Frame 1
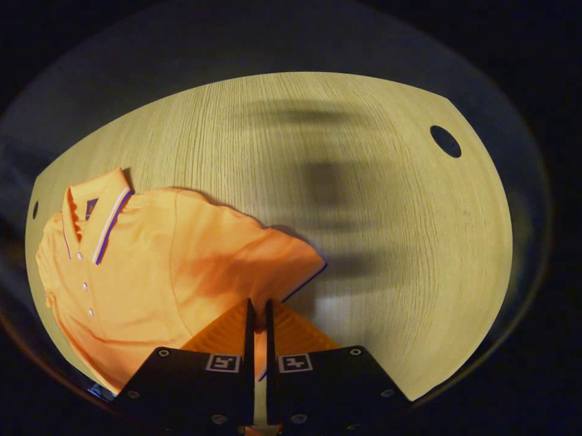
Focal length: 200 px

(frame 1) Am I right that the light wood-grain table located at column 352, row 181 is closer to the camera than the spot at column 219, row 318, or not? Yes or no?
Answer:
no
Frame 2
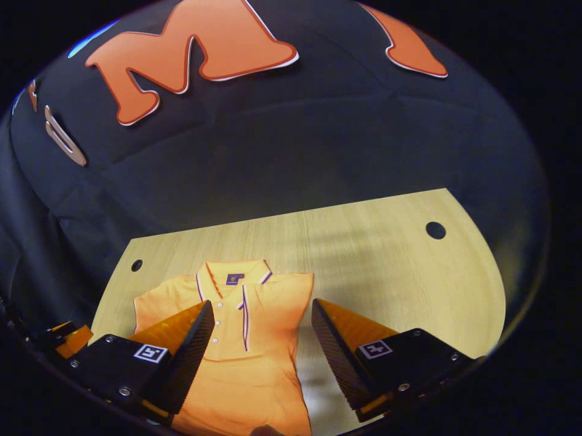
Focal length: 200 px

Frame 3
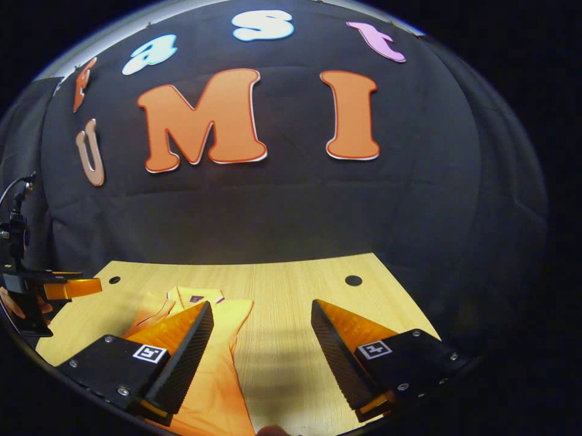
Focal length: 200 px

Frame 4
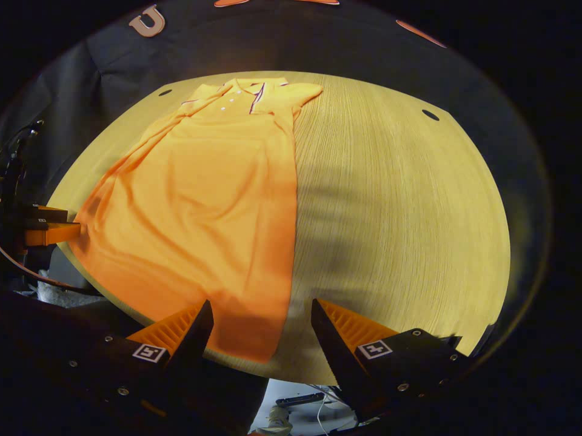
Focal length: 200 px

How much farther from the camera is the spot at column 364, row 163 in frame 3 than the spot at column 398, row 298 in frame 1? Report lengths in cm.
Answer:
35.5
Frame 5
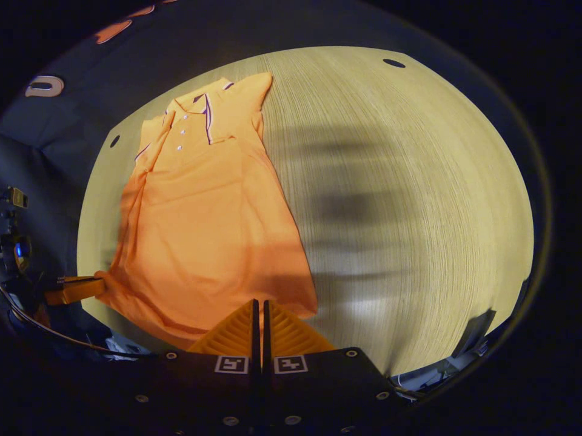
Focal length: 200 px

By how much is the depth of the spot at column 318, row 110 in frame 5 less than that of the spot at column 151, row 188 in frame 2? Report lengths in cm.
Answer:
17.6
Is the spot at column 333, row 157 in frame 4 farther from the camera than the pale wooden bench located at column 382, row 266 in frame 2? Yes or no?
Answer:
no
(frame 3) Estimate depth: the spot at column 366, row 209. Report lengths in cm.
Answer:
57.4
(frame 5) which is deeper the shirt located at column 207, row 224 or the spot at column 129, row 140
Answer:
spot at column 129, row 140
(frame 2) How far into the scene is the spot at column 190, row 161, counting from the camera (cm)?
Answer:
35.3
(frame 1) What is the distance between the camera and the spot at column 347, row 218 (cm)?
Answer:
15.7
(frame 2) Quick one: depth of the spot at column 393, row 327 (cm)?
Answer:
24.3
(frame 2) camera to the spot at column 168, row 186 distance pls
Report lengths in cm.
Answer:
40.6
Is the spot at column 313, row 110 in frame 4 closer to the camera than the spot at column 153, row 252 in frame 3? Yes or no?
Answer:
yes
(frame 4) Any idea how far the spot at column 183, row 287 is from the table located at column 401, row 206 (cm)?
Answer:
25.2
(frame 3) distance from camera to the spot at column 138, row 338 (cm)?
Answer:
6.3
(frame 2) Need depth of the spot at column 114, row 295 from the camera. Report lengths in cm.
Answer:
37.0
